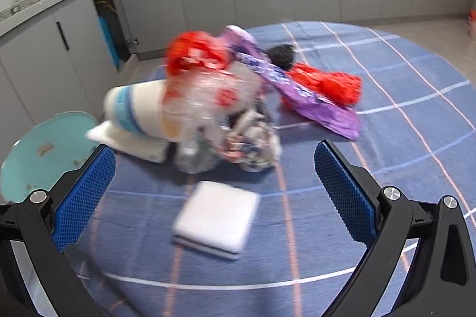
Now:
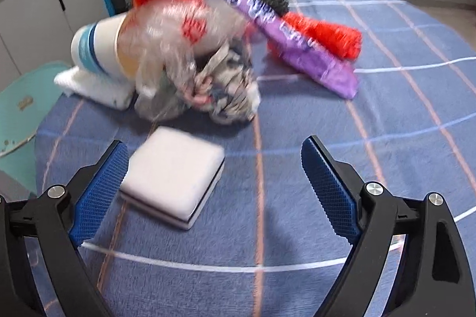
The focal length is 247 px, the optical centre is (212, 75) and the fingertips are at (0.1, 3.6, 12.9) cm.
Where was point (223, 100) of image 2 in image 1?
[252, 154]
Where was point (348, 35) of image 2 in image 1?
[350, 83]
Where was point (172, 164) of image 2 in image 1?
[219, 211]
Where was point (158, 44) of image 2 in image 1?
[198, 113]
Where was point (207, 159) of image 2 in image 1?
[247, 204]
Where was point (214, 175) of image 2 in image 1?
[253, 216]
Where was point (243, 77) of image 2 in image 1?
[266, 131]
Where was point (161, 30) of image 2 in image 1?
[201, 100]
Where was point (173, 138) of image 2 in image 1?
[216, 190]
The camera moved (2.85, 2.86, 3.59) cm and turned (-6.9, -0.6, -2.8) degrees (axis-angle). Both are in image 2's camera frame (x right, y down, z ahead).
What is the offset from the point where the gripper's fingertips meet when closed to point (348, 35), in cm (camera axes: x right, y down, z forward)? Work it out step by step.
Same point in image 1: (350, 83)
Lens distortion: too large to triangulate
Estimated depth ≈ 20.4 cm
Right of the camera ≈ 12.8 cm
Down from the camera ≈ -3.7 cm
Offset = (right, down, depth) − fingertips = (12.8, -3.7, 20.4) − (0.1, 3.6, 12.9) = (12.7, -7.3, 7.5) cm
Between the fingers? no
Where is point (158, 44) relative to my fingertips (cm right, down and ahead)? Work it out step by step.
Same point in image 1: (198, 113)
Lens distortion: small
With the camera's turn undone = (198, 113) rotated by (6.9, 0.6, 2.8) degrees = (200, 82)
Parallax in x = 200 − 158 = 42 px
Pixels from centre = 200 − 212 = -12 px
Depth = (focal length × move right − pixels from centre × move ahead) ÷ parallax = (247 × 2.85 − (-12) × 3.59) ÷ 42 = (703.95 − (-43.08)) ÷ 42 = 747.03 ÷ 42 = 17.8 cm
Right of the camera = (x − centre x) × depth ÷ focal length = (158 − 212) × 17.8 ÷ 247 = -3.9 cm
Down from the camera = (y − centre y) × depth ÷ focal length = (44 − 75) × 17.8 ÷ 247 = -2.2 cm
Offset = (right, down, depth) − fingertips = (-3.9, -2.2, 17.8) − (0.1, 3.6, 12.9) = (-4.0, -5.8, 4.9) cm
Between the fingers? no
